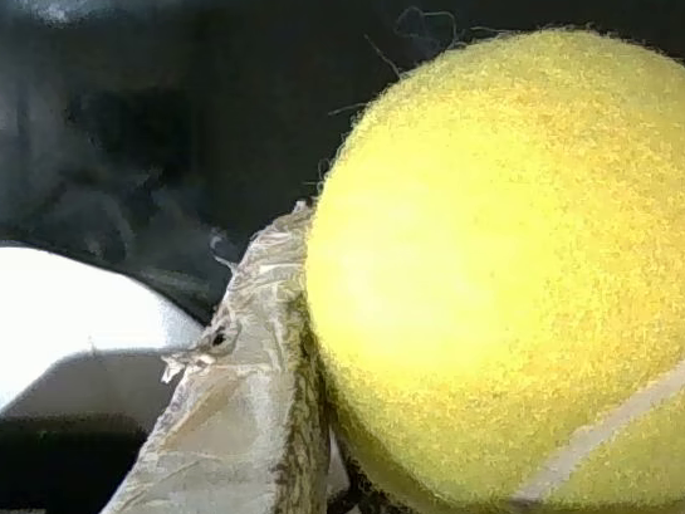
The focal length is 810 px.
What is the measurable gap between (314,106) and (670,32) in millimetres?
93

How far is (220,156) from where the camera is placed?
0.227 m

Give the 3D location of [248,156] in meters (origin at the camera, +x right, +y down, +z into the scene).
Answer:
(-0.025, -0.027, 0.226)

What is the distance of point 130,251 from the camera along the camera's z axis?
0.236 meters

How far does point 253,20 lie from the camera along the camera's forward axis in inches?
8.65

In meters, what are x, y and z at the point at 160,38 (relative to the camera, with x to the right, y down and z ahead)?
(-0.047, -0.058, 0.226)

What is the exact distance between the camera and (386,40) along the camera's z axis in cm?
21.2

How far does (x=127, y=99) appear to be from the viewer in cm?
23.1

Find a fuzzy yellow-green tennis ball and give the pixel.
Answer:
(544, 282)

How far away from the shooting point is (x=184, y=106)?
0.228 metres

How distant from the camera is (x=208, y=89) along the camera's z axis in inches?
8.88

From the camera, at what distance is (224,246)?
23.1cm
